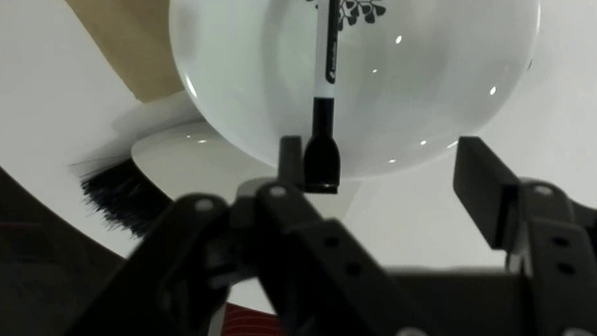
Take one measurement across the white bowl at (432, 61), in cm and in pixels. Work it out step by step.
Physical size ≈ 14.8 cm
Edge pixels: (170, 29), (537, 29)
Apparent size = 537 − 170 = 367 px
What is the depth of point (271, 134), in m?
0.220
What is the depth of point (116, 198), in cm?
32.3
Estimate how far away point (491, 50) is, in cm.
20.7
